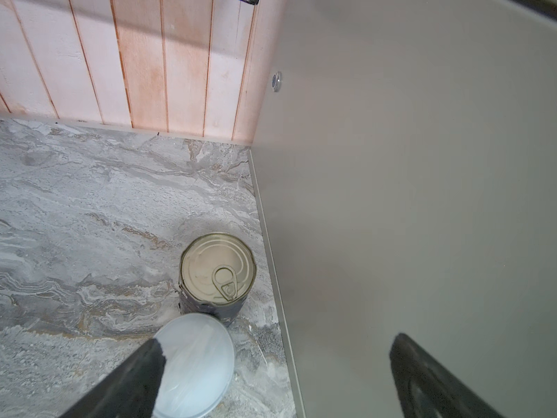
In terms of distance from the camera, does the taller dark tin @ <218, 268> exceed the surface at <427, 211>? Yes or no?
yes
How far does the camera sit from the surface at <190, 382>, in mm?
~184 mm
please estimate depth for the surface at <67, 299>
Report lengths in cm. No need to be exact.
~26 cm
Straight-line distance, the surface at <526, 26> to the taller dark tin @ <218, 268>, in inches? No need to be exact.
~9 in
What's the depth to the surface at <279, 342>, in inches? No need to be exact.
~12 in
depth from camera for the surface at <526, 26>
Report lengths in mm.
~92 mm
